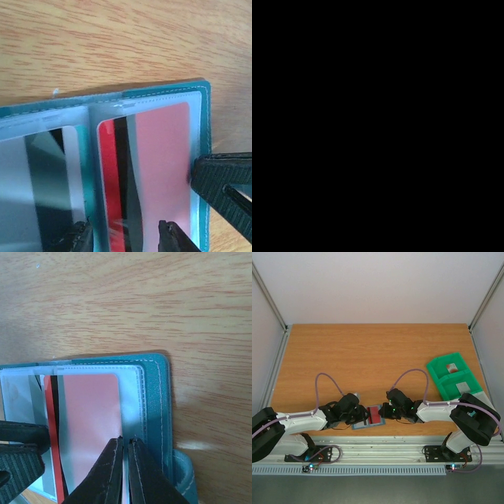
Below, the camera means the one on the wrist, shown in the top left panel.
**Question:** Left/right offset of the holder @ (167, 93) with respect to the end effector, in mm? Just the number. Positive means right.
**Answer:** 18

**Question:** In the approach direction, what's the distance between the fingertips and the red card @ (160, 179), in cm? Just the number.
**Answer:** 2.6

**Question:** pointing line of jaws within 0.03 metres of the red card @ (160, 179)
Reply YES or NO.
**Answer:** YES

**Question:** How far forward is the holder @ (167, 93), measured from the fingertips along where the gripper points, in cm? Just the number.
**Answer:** 4.5

